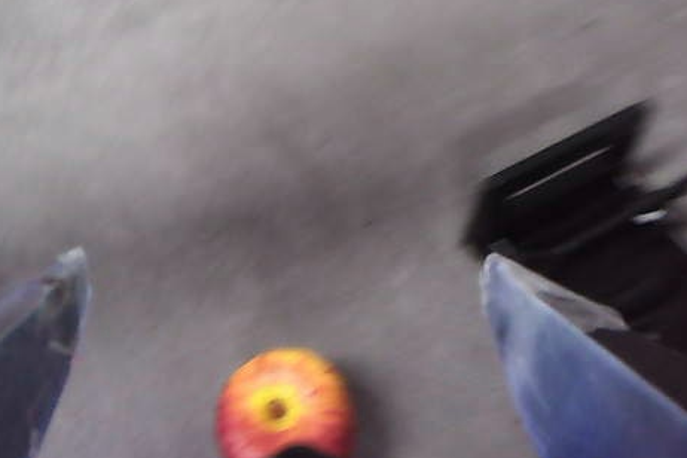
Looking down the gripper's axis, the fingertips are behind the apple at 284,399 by fourteen centimetres.
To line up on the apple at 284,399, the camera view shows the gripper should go down.
